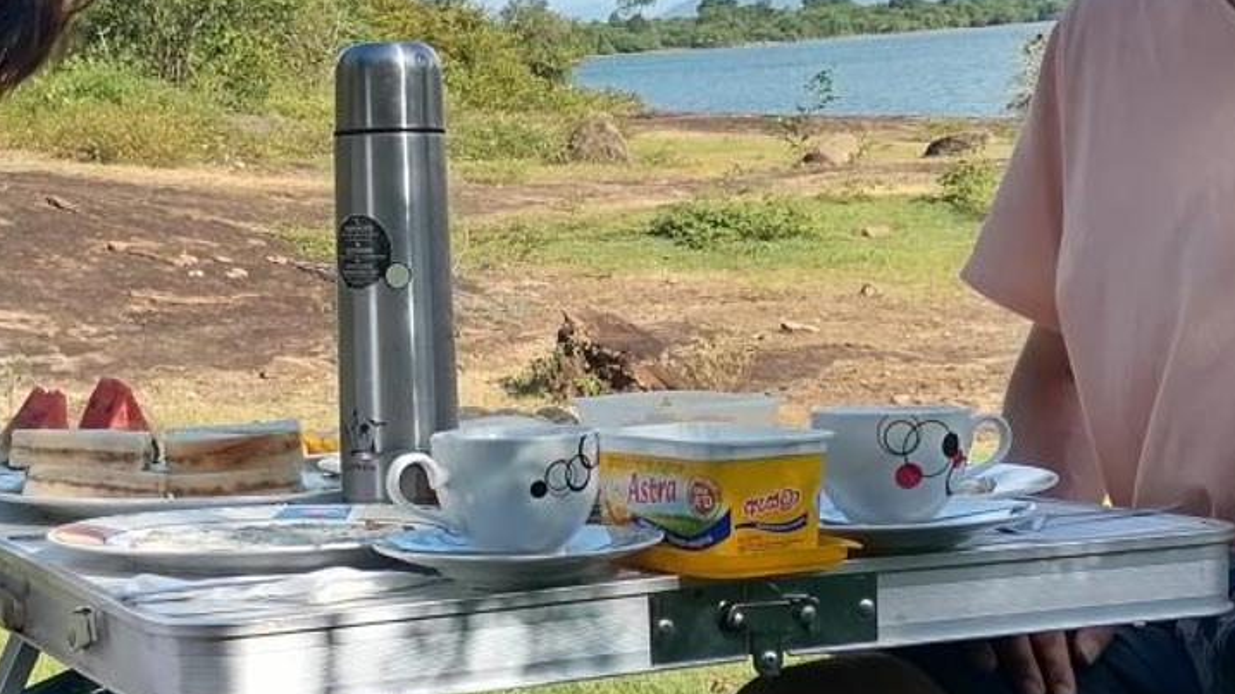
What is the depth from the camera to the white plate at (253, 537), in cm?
185.3
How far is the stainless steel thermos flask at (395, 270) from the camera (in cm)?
212.1
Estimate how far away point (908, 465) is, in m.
1.74
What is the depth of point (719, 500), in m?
1.65
